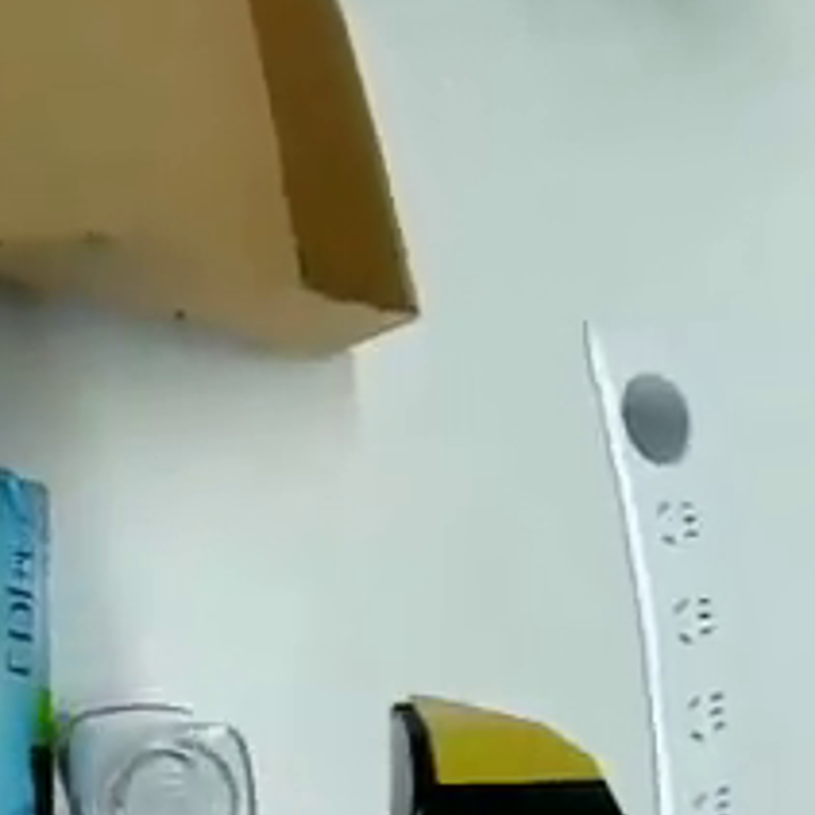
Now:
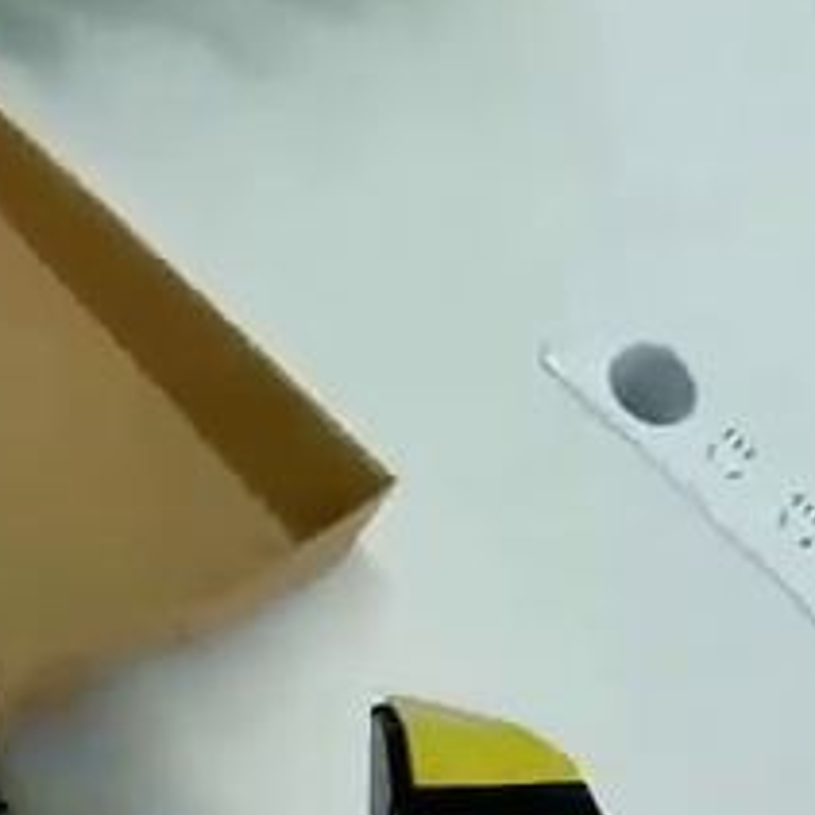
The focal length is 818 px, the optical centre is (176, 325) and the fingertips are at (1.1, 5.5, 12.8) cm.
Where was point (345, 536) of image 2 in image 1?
[348, 330]
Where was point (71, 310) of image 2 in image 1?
[243, 22]
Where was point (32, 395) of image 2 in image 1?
[174, 58]
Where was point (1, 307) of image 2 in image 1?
out of view
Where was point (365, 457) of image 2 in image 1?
[413, 275]
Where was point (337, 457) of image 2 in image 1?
[390, 262]
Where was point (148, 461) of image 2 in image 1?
[234, 168]
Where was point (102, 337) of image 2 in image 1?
[253, 62]
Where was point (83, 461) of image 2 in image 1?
[183, 130]
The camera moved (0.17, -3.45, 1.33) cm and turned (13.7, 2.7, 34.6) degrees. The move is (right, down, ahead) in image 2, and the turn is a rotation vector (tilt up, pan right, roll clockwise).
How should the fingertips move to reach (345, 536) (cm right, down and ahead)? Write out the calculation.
In image 1: (348, 330)
Lens distortion: too large to triangulate
Depth ≈ 23.6 cm
Right of the camera ≈ 5.1 cm
Down from the camera ≈ 6.3 cm
From the fingertips = (right, down, depth) − fingertips = (5.1, 6.3, 23.6) − (1.1, 5.5, 12.8) = (4.0, 0.8, 10.8) cm
Between the fingers? no
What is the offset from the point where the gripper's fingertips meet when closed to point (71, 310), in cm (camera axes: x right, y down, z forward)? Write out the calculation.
In image 1: (243, 22)
Lens distortion: too large to triangulate
Depth ≈ 33.5 cm
Right of the camera = (x − centre x) × depth / focal length = (71 − 176) × 33.5 / 818 = -4.3 cm
Down from the camera = (y − centre y) × depth / focal length = (310 − 325) × 33.5 / 818 = -0.6 cm
From the fingertips = (right, down, depth) − fingertips = (-4.3, -0.6, 33.5) − (1.1, 5.5, 12.8) = (-5.4, -6.1, 20.7) cm
Between the fingers? no
